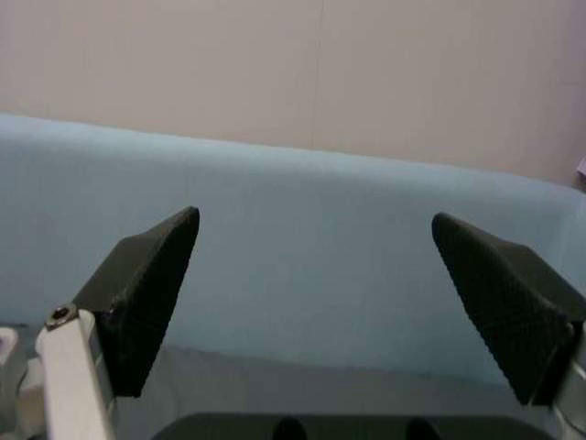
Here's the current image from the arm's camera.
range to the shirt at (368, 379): not found
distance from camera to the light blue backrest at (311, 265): 37.0 cm
